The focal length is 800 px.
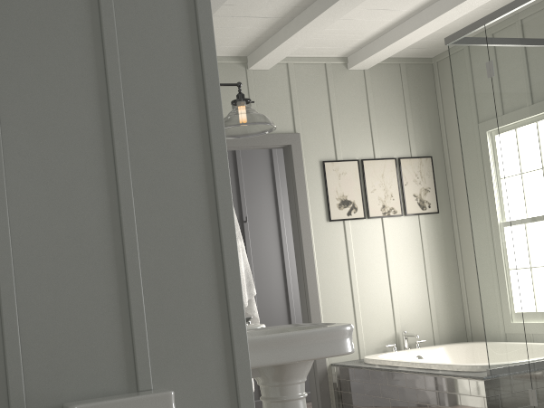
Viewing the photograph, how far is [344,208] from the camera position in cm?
614

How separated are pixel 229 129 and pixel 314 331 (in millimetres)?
810

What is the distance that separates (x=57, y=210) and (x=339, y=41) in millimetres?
3816

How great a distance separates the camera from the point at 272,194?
24.2 feet

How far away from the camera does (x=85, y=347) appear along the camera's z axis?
244 centimetres

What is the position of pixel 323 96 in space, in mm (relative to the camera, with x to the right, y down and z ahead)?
(389, -819, 6215)

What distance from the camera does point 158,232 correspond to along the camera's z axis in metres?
2.60

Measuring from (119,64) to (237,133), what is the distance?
1.88 ft

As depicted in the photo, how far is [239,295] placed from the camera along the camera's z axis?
2.68m

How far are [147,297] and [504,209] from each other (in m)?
2.38

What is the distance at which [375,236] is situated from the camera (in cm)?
623

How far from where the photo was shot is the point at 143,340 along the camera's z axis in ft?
8.25

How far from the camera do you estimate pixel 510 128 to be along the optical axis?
4215 mm

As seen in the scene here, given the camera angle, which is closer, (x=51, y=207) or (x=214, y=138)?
(x=51, y=207)

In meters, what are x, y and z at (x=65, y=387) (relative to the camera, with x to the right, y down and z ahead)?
(-0.64, 0.57, 2.40)

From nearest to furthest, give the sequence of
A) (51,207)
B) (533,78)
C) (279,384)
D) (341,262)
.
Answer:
(51,207) → (279,384) → (533,78) → (341,262)

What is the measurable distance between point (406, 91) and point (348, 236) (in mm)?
1305

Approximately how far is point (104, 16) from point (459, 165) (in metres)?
4.36

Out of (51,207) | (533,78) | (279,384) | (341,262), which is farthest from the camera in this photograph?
(341,262)

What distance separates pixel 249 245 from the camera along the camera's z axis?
719 cm

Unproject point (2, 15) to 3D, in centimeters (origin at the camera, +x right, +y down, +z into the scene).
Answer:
(-85, -59, 248)

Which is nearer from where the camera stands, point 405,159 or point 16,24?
point 16,24
